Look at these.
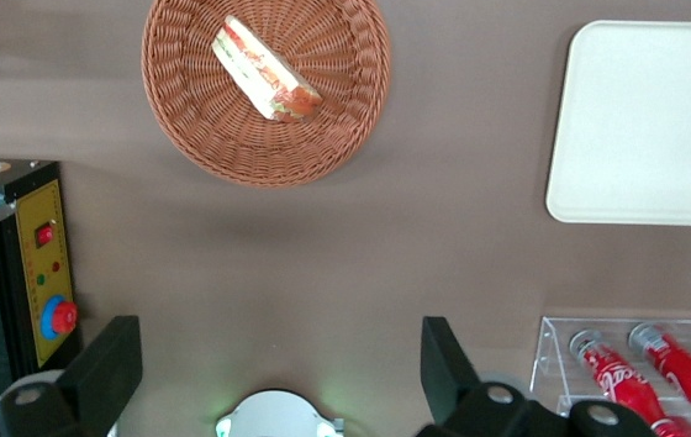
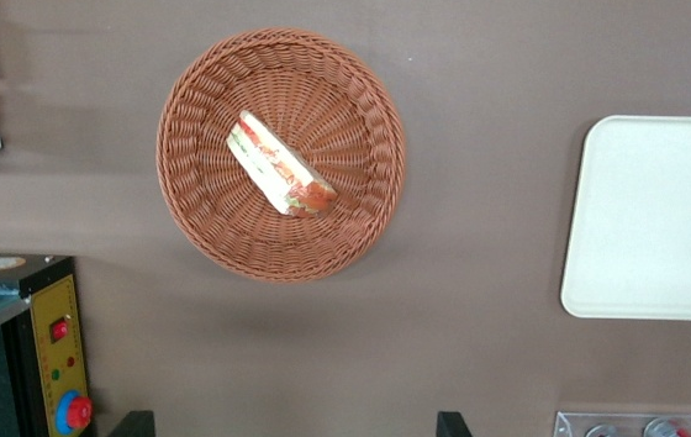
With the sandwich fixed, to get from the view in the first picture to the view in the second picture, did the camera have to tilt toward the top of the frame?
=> Yes.
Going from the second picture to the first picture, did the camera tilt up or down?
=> Down.
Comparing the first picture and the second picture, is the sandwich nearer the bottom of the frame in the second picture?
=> Yes.
